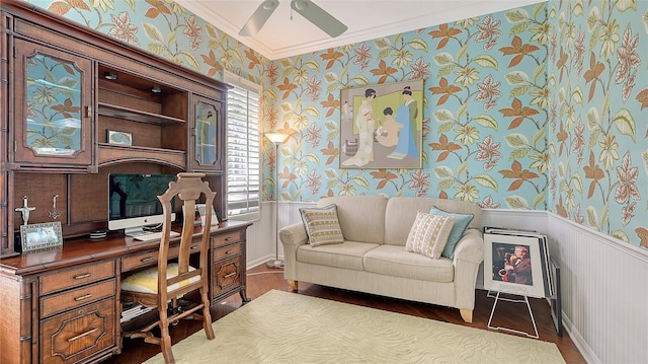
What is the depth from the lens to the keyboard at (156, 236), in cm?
238.5
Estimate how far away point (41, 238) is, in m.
1.95
